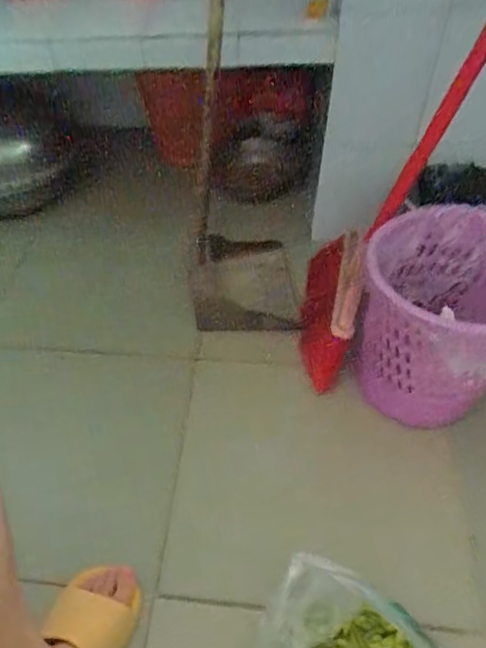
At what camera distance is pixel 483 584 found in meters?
0.66

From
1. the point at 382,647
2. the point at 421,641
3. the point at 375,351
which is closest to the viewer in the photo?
the point at 421,641

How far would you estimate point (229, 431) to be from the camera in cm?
91.1

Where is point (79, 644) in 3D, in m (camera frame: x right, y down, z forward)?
(-0.177, 0.349, 0.513)

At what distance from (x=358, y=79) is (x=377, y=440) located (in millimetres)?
595

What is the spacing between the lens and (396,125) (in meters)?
0.98

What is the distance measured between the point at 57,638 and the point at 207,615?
0.18 meters

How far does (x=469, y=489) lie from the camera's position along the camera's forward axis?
2.439 ft

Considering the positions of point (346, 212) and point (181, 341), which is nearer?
point (181, 341)

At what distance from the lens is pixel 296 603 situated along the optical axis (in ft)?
1.79

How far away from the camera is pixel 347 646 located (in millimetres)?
558

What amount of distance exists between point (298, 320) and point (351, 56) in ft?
1.39

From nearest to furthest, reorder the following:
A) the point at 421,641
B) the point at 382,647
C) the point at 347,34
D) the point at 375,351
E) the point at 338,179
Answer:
the point at 421,641, the point at 382,647, the point at 375,351, the point at 347,34, the point at 338,179

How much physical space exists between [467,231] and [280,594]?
54.6 centimetres

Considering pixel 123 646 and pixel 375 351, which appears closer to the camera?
pixel 123 646

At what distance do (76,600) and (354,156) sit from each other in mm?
869

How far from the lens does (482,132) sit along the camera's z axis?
38.45 inches

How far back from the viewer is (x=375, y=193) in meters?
1.08

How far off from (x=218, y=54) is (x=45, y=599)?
0.80 meters

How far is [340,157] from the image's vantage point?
103.5 centimetres

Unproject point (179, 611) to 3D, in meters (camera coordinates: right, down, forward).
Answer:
(-0.077, 0.353, 0.594)

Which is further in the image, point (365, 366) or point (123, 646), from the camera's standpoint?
point (365, 366)

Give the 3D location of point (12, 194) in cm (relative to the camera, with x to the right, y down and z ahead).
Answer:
(-50.2, -27.2, 114.9)
